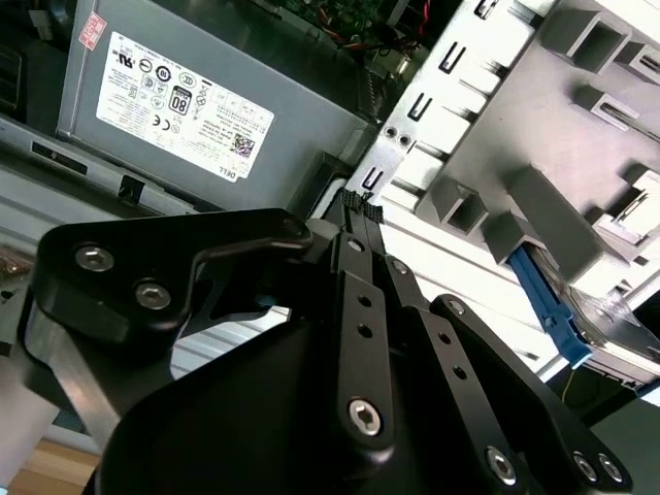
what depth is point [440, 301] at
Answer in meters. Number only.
0.118
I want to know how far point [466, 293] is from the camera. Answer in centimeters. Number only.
44.1
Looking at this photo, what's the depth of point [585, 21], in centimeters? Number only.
26.6
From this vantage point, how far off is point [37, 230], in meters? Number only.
0.227
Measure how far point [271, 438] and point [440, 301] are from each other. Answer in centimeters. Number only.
7.1
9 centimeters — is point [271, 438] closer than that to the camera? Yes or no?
Yes.
